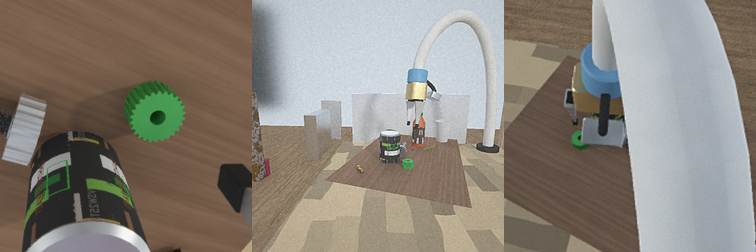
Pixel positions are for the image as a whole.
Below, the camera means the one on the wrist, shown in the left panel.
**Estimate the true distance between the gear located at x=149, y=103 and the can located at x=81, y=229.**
10.6 cm.

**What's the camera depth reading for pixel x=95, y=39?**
22.5 cm.

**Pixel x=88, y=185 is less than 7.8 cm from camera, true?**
No.

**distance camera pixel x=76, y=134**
24.4 cm.

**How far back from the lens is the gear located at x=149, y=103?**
22.9 cm.

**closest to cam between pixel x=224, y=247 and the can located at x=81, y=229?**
The can located at x=81, y=229.

